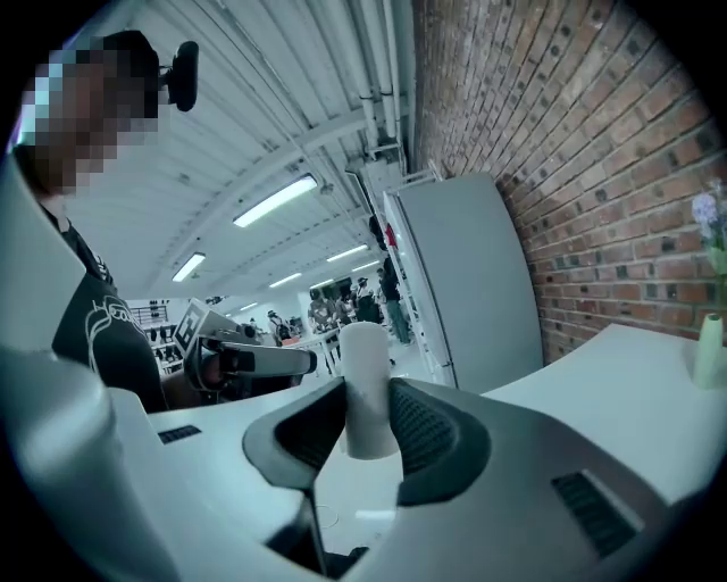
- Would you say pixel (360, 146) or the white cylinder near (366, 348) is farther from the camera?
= pixel (360, 146)
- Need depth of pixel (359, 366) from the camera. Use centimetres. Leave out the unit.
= 11
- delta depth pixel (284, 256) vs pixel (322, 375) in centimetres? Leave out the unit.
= 84
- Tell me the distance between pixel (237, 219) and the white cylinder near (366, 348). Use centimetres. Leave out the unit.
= 260
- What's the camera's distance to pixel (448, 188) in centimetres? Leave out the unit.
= 71
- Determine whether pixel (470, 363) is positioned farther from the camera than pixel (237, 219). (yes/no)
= No
